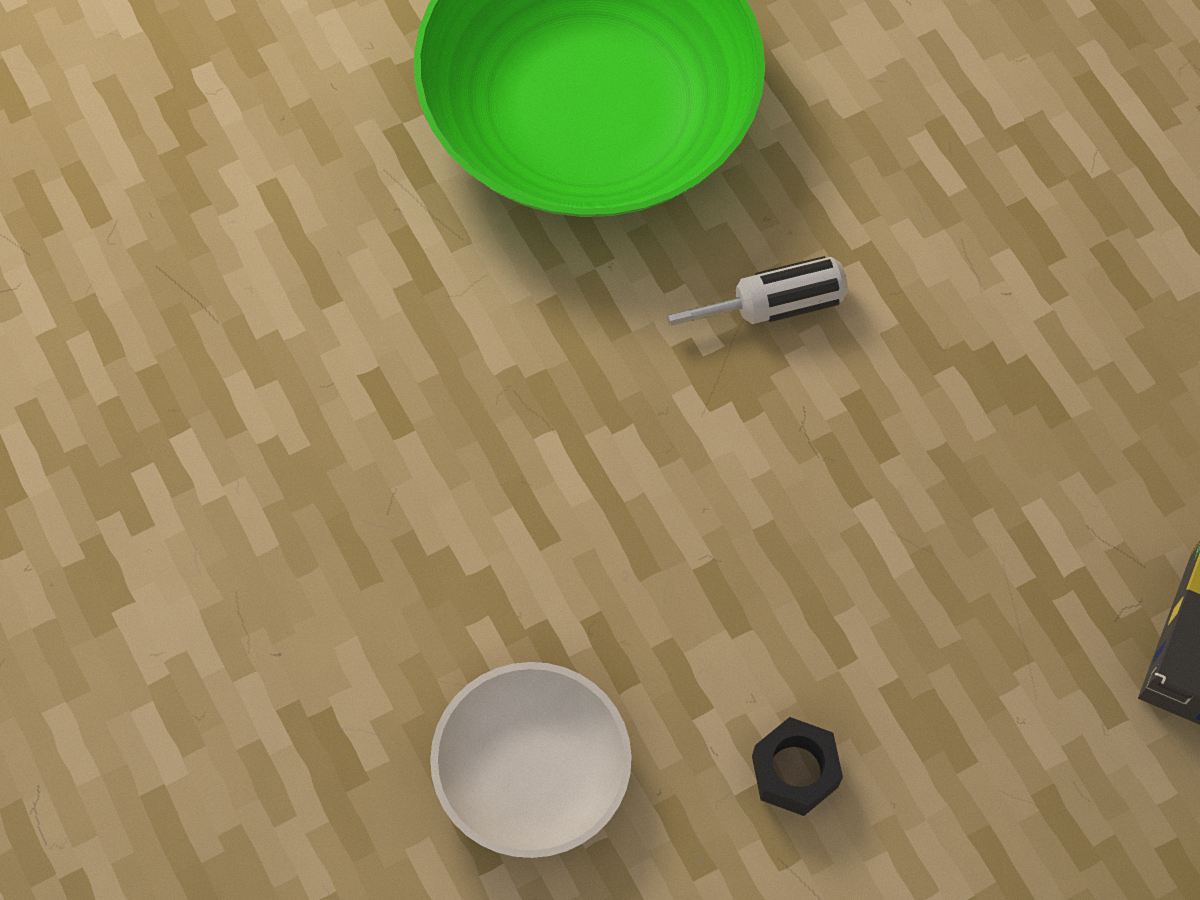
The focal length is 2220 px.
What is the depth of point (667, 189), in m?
0.981
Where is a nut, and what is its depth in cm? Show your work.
Position in the image: (809, 742)
Endpoints: (753, 750), (840, 782)
Span in the image = sqrt((840 - 753)**2 + (782 - 750)**2) = 93 px
Physical span ~ 3.7 cm
Depth = focal length * physical span / span in the image = 2220 * 3.7 / 93 = 88.3 cm
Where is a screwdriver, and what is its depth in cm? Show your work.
Position in the image: (779, 293)
Endpoints: (668, 321), (845, 276)
Span in the image = sqrt((845 - 668)**2 + (321 - 276)**2) = 183 px
Physical span ~ 8.0 cm
Depth = focal length * physical span / span in the image = 2220 * 8.0 / 183 = 97.0 cm
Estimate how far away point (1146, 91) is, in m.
1.030
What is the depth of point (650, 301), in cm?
98.4
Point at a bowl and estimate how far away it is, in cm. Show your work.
Position in the image: (589, 95)
Endpoints: (422, 108), (756, 108)
Span in the image = 756 - 422 = 334 px
Physical span ~ 14.7 cm
Depth = focal length * physical span / span in the image = 2220 * 14.7 / 334 = 97.7 cm
